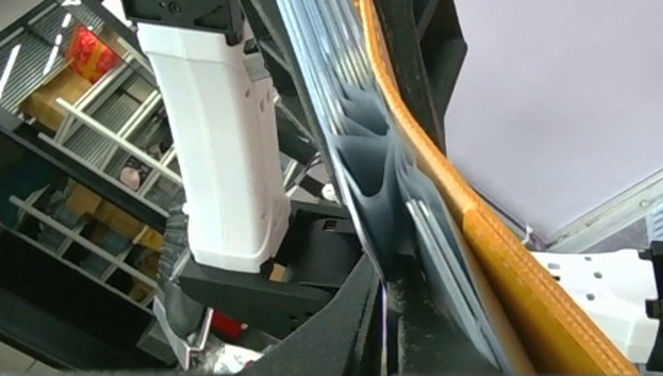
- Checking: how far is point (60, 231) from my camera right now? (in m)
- 4.679 m
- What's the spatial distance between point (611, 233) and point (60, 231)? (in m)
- 4.565 m
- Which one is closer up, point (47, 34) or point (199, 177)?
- point (199, 177)
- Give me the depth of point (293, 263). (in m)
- 0.447 m
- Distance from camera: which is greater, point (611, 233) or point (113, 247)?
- point (113, 247)
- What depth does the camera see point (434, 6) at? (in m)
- 0.197 m
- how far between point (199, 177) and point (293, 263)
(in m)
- 0.095 m
